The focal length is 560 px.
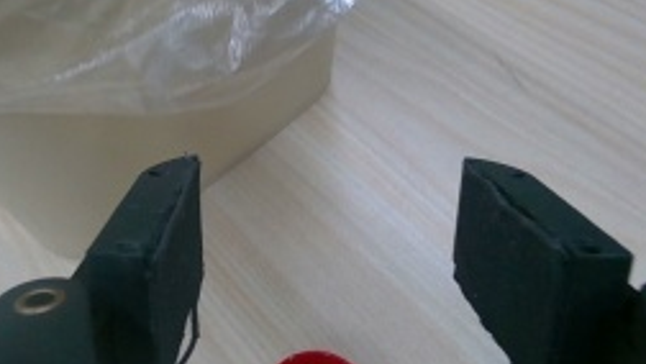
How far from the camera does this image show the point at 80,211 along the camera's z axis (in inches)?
6.58

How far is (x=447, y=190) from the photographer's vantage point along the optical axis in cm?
20.9

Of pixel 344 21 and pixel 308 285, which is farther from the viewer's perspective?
pixel 344 21

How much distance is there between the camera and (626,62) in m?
0.245

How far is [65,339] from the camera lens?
59 mm

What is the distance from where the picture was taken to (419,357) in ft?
0.576

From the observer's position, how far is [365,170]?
21.3cm

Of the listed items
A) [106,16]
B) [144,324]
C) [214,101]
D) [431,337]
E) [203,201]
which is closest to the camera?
[144,324]

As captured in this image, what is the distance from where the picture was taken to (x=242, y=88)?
138mm

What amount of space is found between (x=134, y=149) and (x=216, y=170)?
48 mm

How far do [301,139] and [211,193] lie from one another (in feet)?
0.136

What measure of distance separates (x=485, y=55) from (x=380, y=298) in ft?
0.405

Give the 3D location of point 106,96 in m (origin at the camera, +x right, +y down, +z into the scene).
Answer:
(-0.050, -0.020, 0.124)

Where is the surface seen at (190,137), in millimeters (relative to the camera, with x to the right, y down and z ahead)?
(-42, -14, 175)

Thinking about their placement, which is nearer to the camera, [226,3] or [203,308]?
[226,3]

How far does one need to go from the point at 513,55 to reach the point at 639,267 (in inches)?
4.01

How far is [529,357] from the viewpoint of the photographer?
8.2 cm

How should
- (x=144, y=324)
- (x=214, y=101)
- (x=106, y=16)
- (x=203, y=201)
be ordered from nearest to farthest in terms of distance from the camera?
(x=144, y=324) → (x=106, y=16) → (x=214, y=101) → (x=203, y=201)

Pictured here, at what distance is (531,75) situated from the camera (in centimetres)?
24.0

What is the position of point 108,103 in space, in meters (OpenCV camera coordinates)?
(-0.050, -0.018, 0.125)

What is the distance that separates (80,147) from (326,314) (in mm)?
92

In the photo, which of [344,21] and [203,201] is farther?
[344,21]

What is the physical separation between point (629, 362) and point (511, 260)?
0.020 meters
